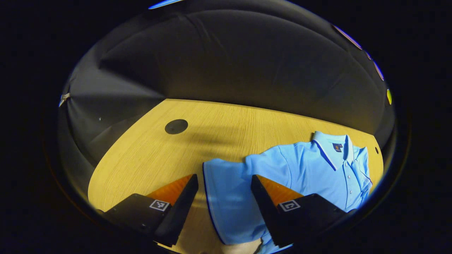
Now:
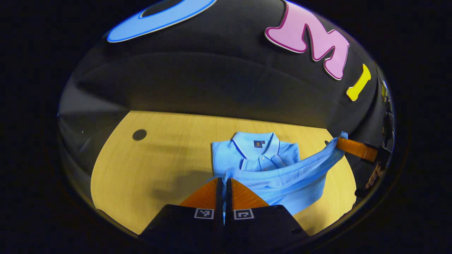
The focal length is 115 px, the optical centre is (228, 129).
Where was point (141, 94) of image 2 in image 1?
[185, 69]
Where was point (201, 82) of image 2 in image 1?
[283, 54]
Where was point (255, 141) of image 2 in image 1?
[334, 144]
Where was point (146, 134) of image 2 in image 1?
[186, 127]
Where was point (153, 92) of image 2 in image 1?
[206, 66]
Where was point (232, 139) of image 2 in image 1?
[314, 141]
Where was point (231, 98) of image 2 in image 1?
[314, 85]
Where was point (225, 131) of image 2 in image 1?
[303, 130]
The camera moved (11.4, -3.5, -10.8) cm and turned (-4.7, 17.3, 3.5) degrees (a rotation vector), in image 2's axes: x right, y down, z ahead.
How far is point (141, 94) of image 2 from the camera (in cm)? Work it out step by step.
In image 1: (185, 69)
Lens distortion: too large to triangulate
Estimated depth ≈ 26.9 cm
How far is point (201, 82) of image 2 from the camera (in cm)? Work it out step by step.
In image 1: (283, 54)
Lens distortion: too large to triangulate
Estimated depth ≈ 26.0 cm
